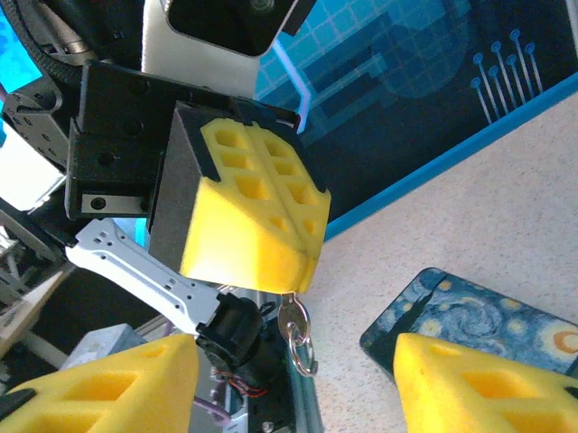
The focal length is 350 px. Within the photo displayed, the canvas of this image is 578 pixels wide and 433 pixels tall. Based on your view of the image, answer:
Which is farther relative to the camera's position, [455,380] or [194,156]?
[194,156]

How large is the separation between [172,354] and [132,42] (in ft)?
0.55

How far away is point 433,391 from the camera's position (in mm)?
68

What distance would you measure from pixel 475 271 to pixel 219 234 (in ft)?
1.51

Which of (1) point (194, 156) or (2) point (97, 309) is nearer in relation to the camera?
(1) point (194, 156)

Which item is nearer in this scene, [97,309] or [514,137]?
[514,137]

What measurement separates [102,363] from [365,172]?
28.59 inches

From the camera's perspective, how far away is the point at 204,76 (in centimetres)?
14.9

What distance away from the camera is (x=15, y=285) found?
2.36 m

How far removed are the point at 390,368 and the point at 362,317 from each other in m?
0.17

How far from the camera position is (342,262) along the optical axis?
0.65 m

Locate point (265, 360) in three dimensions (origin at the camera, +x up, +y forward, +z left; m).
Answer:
(-0.196, 0.493, 0.034)

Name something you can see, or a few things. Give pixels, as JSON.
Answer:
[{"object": "small silver key", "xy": [291, 314]}, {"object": "wire ring", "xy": [303, 350]}]

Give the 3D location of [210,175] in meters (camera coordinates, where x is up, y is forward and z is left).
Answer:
(0.013, 0.103, 0.023)

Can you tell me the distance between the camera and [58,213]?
0.42 m

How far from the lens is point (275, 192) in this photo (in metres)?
0.11

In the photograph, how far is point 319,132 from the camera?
71.0 centimetres

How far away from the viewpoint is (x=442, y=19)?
2.092 feet
